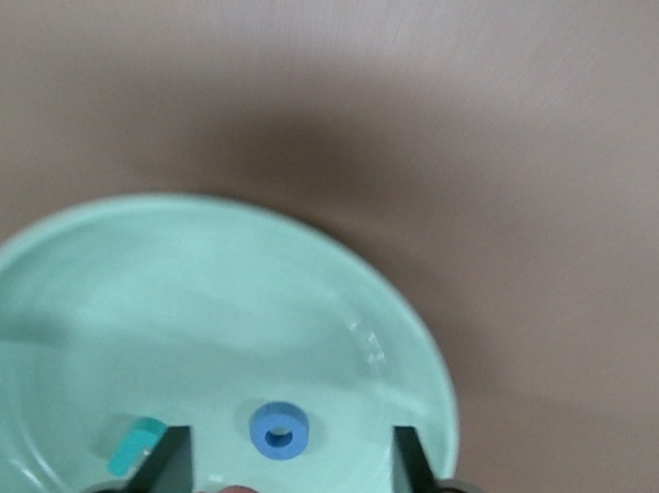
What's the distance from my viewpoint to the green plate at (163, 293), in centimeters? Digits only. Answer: 19.4
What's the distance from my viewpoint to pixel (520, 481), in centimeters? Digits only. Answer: 22.7
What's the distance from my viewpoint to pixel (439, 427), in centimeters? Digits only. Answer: 19.2
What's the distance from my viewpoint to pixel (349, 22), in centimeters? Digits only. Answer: 16.4
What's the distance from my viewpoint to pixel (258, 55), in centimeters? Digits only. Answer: 16.8
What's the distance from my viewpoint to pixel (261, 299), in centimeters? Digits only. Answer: 19.3
